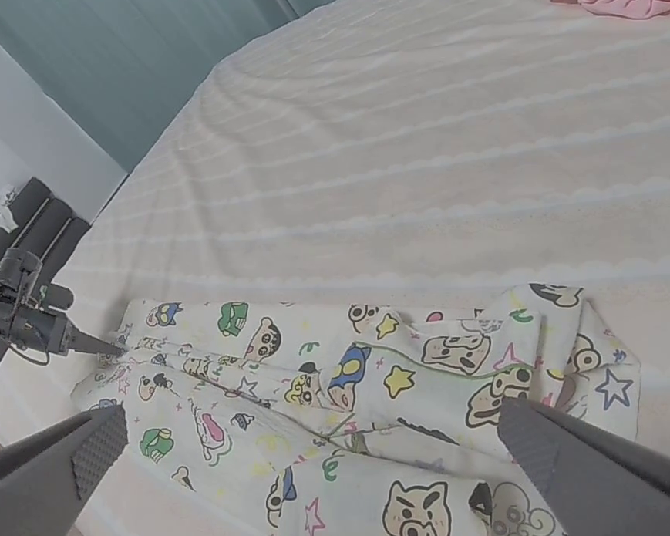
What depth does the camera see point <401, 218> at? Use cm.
about 41.0 cm
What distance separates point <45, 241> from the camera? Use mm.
about 1975 mm
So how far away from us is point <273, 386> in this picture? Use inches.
about 13.6 in
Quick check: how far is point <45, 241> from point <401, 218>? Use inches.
about 92.4 in
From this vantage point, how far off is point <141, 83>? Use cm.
about 183.6 cm
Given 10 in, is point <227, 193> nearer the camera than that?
no
